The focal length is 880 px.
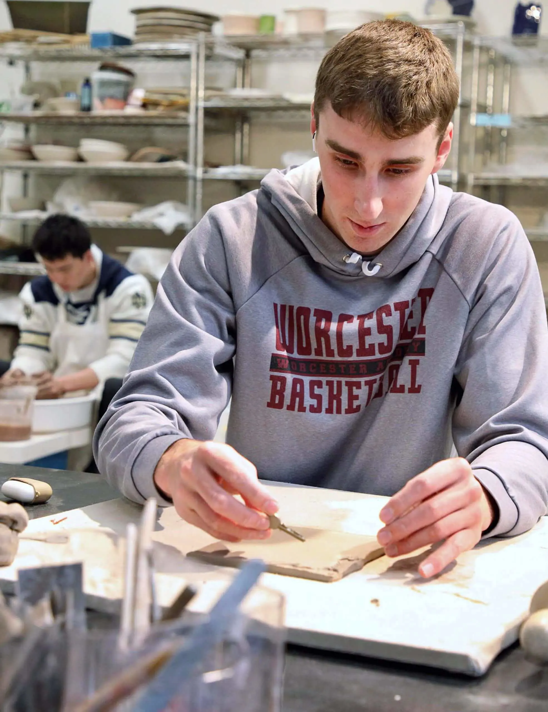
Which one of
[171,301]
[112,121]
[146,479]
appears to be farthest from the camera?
[112,121]

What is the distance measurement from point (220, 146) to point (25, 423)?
269 centimetres

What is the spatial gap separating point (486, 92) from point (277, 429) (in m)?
3.27

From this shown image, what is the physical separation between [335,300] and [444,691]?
74 cm

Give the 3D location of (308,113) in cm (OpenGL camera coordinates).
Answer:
(17, 120, -436)

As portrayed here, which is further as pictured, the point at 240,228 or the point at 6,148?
the point at 6,148

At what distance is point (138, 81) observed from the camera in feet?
15.4

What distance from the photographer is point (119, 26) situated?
15.5 feet

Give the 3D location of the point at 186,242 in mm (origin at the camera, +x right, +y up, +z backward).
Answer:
(-130, 169, -1307)

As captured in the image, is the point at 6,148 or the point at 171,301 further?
the point at 6,148

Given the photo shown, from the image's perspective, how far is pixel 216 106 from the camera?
417 centimetres

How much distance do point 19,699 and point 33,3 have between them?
4.65 m

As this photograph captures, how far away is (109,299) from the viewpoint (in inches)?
139

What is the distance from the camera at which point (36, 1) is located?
4.46 m

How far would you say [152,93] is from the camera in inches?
169

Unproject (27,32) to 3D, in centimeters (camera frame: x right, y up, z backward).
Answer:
(-124, 163, -442)

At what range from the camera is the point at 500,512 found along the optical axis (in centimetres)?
95

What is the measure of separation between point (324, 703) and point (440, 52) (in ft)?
2.90

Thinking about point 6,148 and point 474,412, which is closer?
point 474,412

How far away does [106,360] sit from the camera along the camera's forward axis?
11.2ft

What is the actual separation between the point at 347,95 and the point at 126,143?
3857 millimetres

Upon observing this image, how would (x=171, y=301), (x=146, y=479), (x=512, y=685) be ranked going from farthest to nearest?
(x=171, y=301), (x=146, y=479), (x=512, y=685)

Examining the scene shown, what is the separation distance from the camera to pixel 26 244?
15.8 ft
